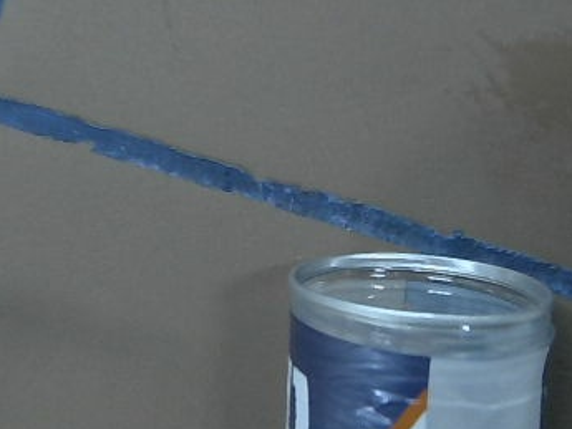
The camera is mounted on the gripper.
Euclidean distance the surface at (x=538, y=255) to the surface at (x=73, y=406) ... 6.5 inches
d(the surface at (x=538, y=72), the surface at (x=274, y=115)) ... 3.5 inches
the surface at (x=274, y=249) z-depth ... 10.3 inches
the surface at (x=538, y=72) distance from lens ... 9.9 inches
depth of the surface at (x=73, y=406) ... 10.7 inches
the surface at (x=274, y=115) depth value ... 10.1 inches
